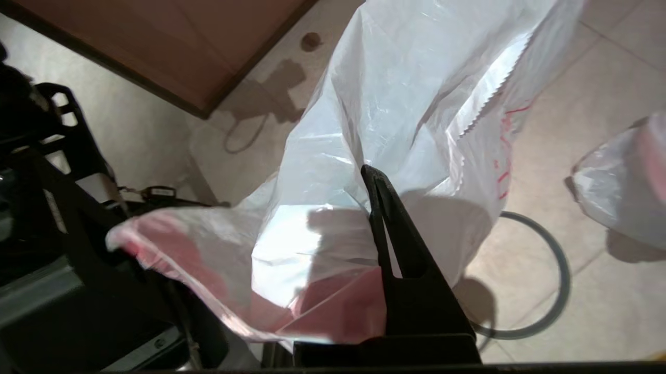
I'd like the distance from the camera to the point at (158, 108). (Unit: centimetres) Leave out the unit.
105
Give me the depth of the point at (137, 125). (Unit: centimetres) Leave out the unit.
107
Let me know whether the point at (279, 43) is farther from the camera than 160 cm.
No.
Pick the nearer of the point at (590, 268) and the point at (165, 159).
point at (590, 268)
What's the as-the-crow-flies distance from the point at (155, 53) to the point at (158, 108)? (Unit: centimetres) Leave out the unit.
33
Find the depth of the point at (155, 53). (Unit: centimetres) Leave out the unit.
76
